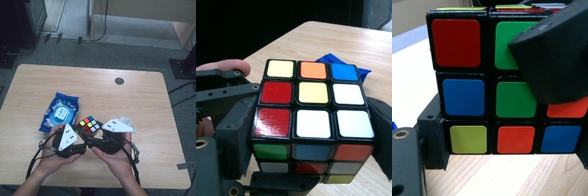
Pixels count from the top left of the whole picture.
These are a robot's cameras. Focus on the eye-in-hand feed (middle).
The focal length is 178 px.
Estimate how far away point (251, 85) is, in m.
0.14
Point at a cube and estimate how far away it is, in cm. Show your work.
Pixel: (313, 101)
Edges: (255, 116), (371, 126)
Size in the image = sqrt((371 - 255)^2 + (126 - 116)^2) = 116 px
Real size: about 5.2 cm
Distance from the camera = focal length * real size / size in the image = 178 * 5.2 / 116 = 8.0 cm
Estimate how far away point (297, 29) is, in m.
0.60
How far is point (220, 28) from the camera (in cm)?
86.8
